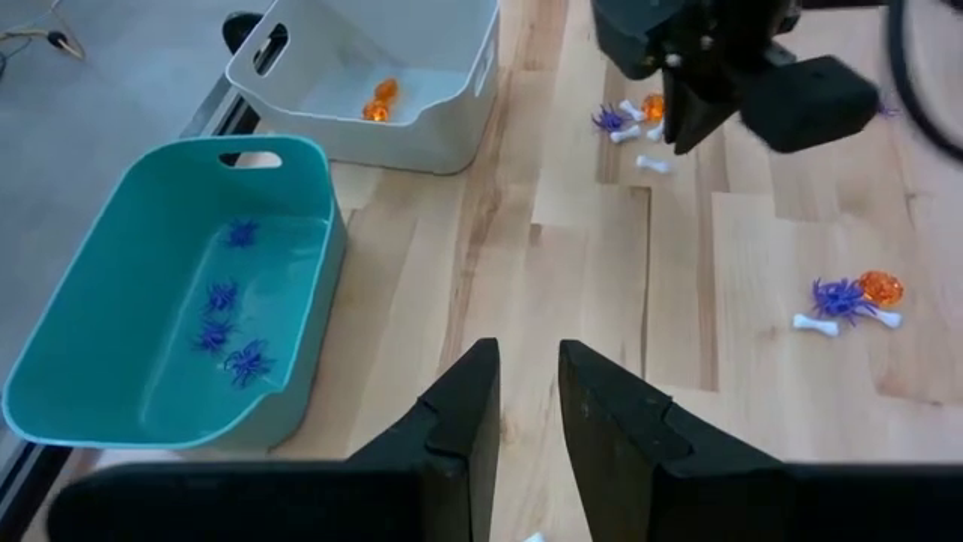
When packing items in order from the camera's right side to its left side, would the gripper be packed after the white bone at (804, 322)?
Yes
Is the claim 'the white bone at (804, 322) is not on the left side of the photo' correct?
Yes
